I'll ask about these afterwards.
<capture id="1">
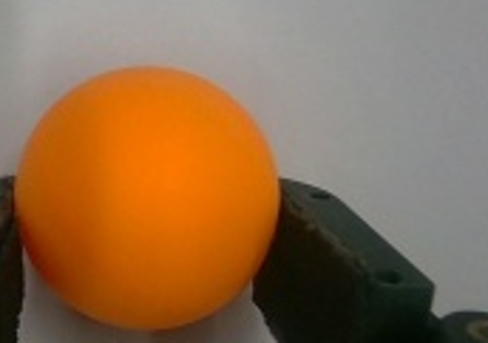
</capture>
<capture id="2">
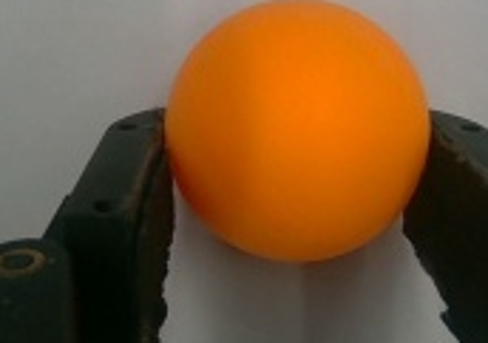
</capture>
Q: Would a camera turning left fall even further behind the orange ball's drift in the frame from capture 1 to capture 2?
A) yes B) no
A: A
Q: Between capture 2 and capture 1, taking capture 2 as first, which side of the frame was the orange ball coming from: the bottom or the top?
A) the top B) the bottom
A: A
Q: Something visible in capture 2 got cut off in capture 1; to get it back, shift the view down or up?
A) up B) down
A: B
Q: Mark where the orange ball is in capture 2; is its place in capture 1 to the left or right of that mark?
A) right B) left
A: B
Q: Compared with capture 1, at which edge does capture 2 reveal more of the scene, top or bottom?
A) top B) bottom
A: B
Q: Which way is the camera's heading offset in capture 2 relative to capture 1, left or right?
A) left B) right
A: A
